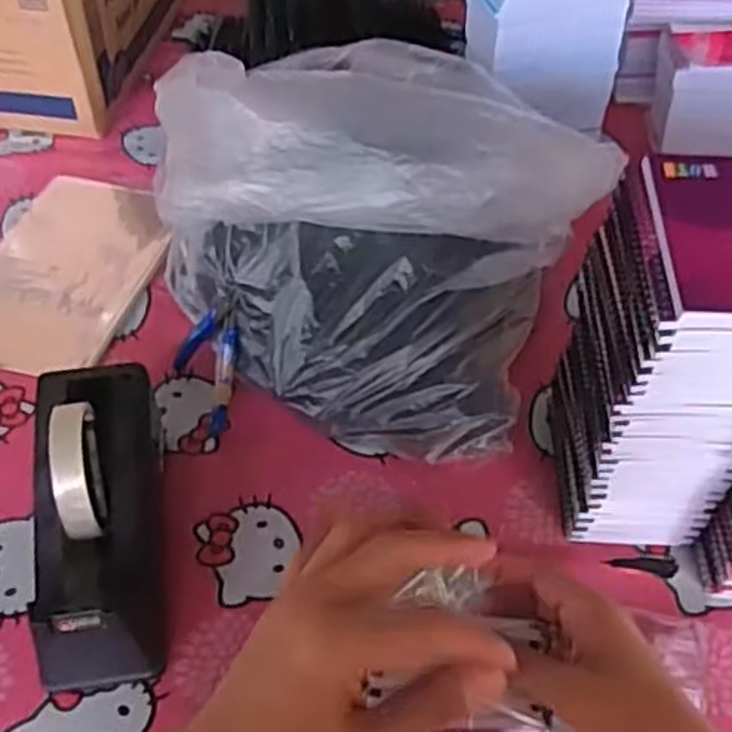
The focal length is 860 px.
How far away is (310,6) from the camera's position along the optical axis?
1044 mm

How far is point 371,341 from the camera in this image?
64.7 centimetres

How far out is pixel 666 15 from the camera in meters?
1.034

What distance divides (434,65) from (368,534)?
501mm

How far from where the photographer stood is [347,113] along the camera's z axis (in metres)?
0.595

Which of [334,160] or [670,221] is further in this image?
[334,160]

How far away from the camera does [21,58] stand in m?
0.930

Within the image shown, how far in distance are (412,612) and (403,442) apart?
33.7 cm

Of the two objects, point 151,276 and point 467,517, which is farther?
point 151,276

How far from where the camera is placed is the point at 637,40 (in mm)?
1037

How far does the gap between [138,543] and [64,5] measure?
59.8 cm

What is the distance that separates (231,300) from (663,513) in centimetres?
35.9

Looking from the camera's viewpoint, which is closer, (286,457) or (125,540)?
(125,540)

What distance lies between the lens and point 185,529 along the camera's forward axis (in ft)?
2.134

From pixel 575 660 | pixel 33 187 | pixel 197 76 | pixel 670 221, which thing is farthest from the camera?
pixel 33 187

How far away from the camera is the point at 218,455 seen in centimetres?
69.5

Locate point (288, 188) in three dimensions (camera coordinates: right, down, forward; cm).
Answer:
(-5.5, -12.6, 61.3)

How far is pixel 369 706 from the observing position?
33.3cm

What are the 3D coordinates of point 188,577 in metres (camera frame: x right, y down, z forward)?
(-0.128, 0.153, 0.625)

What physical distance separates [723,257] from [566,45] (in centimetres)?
46.3

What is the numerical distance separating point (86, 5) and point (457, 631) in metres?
0.814

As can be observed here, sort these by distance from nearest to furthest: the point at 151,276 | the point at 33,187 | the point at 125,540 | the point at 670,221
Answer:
the point at 670,221 → the point at 125,540 → the point at 151,276 → the point at 33,187

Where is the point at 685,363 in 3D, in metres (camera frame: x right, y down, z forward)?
(0.171, -0.001, 0.460)
